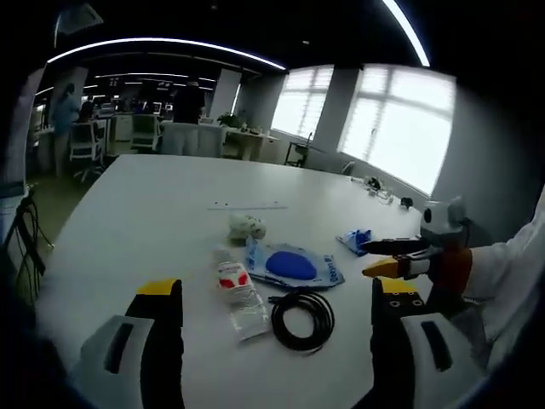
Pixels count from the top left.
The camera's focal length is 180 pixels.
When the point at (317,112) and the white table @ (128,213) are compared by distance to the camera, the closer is the white table @ (128,213).
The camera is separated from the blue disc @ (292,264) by 370 mm.
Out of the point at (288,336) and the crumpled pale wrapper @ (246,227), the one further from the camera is the crumpled pale wrapper @ (246,227).
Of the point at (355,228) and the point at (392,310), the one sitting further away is the point at (355,228).
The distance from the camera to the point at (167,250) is 312 mm.
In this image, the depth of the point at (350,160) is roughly 2679 mm.
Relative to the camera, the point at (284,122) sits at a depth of 4159 mm.
